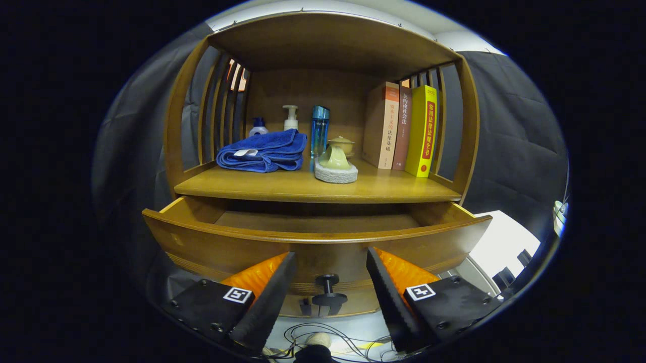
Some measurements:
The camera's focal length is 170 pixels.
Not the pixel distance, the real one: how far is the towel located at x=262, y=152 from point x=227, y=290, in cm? 30.5
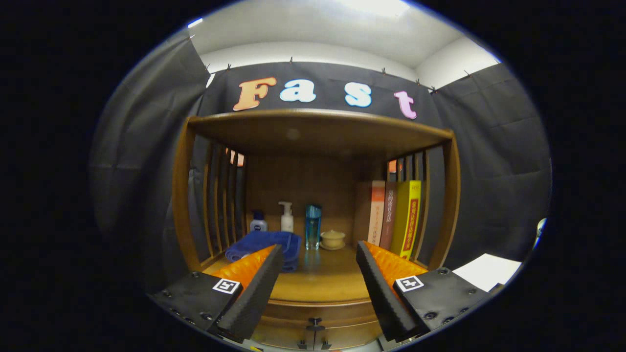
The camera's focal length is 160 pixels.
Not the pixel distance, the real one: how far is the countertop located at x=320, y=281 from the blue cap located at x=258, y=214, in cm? 34.2
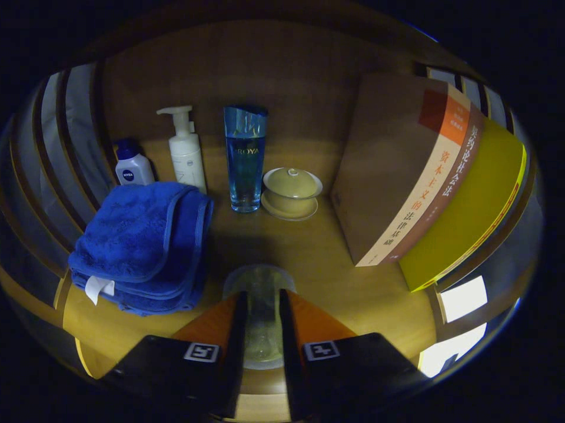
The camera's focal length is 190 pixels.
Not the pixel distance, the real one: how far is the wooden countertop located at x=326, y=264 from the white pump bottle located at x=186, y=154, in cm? 25.8
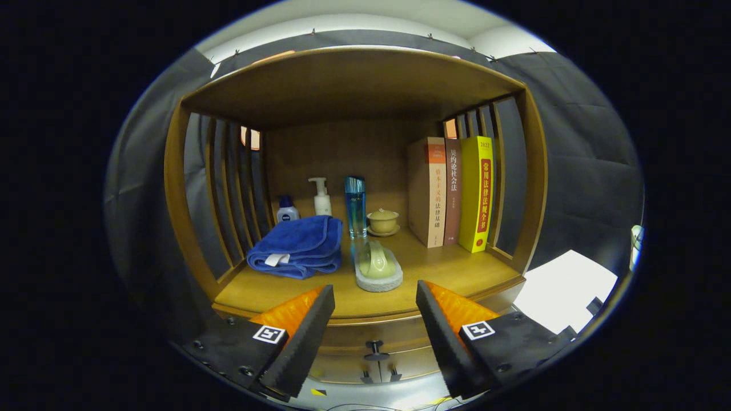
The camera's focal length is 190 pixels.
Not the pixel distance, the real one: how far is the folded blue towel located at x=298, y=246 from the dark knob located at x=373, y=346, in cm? 24.2
